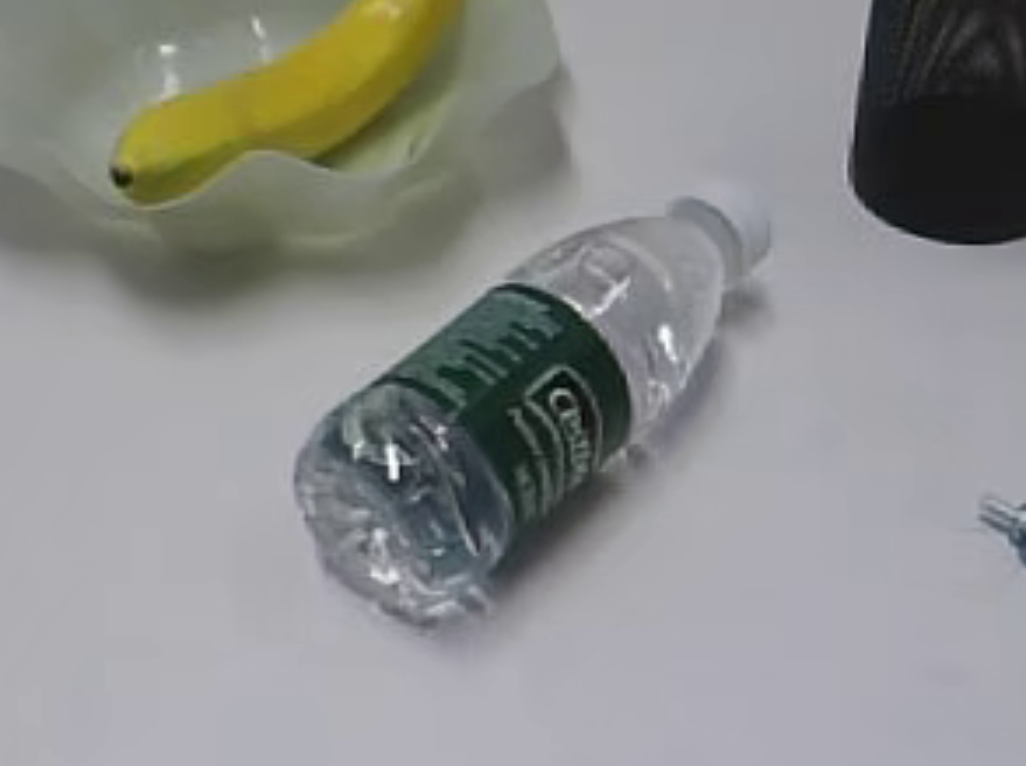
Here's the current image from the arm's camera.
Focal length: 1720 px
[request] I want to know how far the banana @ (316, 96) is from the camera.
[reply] 574mm
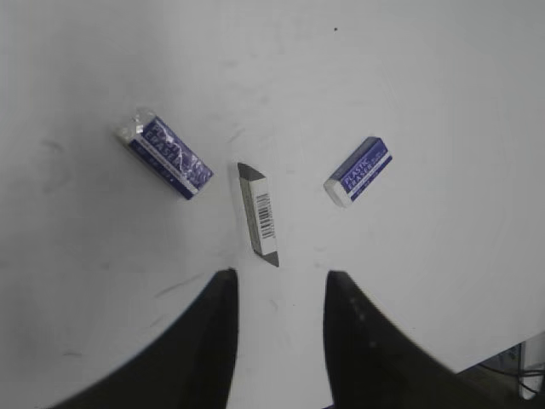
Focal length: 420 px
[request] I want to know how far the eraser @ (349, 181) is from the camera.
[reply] 262mm
